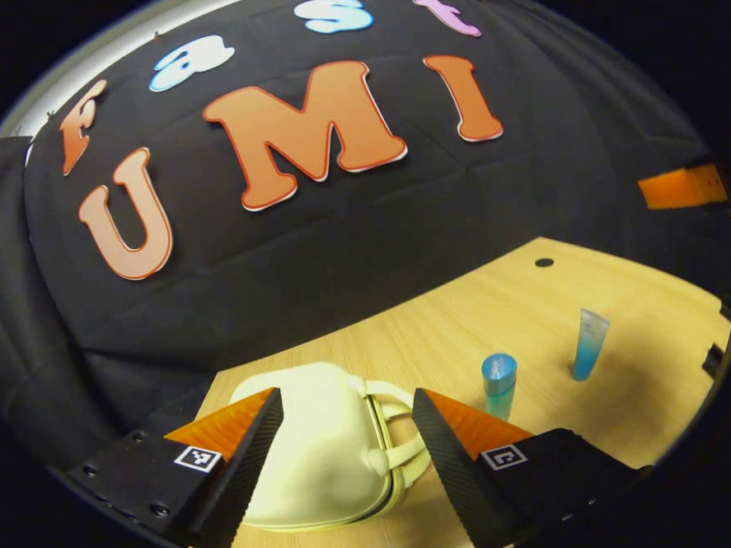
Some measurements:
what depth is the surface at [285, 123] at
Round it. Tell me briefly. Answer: 45 centimetres.
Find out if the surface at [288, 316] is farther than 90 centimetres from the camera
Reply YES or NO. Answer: NO.
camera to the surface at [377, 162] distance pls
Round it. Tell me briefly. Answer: The surface at [377, 162] sits about 52 centimetres away.
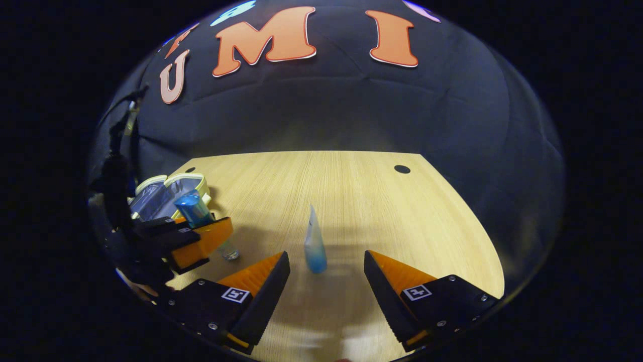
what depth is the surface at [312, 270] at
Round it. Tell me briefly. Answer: 20 centimetres.
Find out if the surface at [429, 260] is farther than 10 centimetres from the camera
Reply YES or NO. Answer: YES.
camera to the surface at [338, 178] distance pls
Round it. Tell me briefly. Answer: The surface at [338, 178] sits about 42 centimetres away.
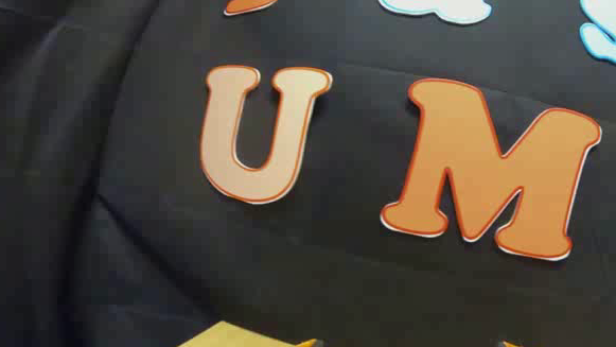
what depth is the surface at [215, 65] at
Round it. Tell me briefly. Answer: 76 centimetres.
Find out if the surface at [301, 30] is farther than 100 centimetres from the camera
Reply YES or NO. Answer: NO.
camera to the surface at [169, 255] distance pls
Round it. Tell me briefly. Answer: The surface at [169, 255] sits about 80 centimetres away.
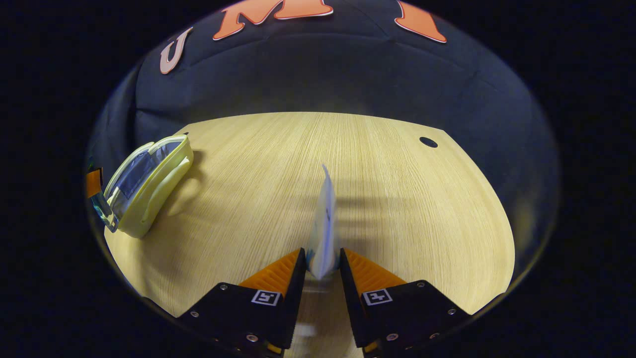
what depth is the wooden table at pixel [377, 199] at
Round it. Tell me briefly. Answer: 21 centimetres.
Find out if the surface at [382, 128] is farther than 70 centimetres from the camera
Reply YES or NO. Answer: NO.
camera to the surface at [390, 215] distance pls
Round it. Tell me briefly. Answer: The surface at [390, 215] sits about 19 centimetres away.
